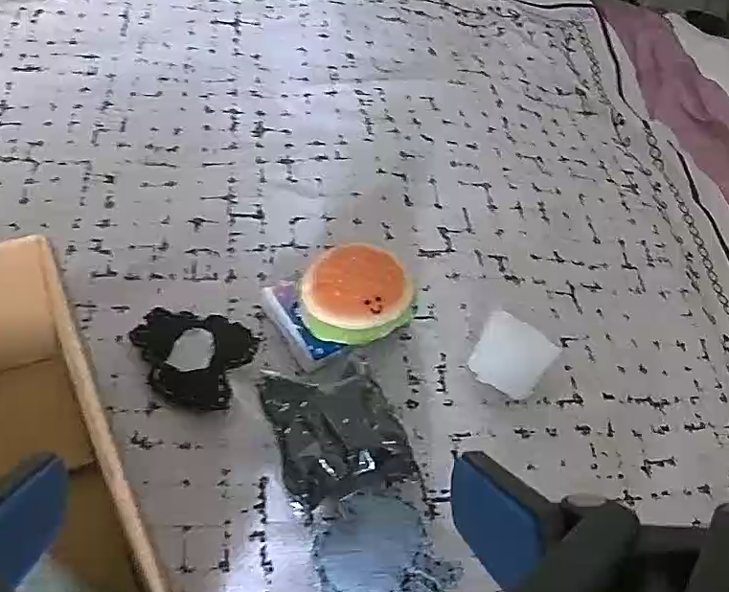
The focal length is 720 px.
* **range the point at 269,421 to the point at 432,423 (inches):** 3.6
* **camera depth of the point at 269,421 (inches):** 13.3
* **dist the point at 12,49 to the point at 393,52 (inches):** 13.0
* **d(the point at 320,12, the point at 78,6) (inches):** 8.9
